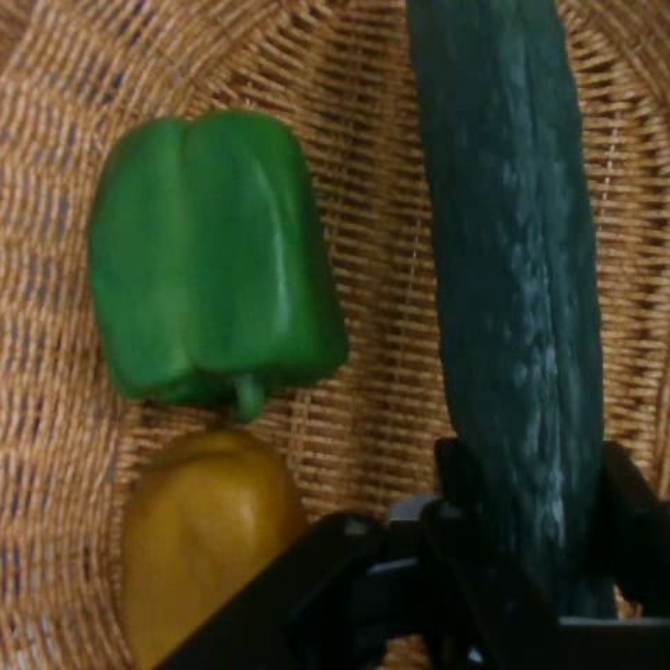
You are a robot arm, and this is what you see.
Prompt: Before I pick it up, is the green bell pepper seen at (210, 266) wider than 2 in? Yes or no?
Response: Yes

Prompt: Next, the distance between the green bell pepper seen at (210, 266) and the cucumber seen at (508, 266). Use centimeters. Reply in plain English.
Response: From the green bell pepper seen at (210, 266) to the cucumber seen at (508, 266) it is 10.2 cm.

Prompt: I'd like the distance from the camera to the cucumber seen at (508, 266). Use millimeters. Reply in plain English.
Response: Measured from the camera, the cucumber seen at (508, 266) is 152 mm away.

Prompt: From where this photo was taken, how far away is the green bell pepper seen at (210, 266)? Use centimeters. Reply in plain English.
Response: Along the camera's viewing axis, the green bell pepper seen at (210, 266) is 22.6 cm out.

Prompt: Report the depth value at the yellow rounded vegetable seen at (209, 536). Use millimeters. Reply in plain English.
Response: The range from the camera to the yellow rounded vegetable seen at (209, 536) is 232 mm.

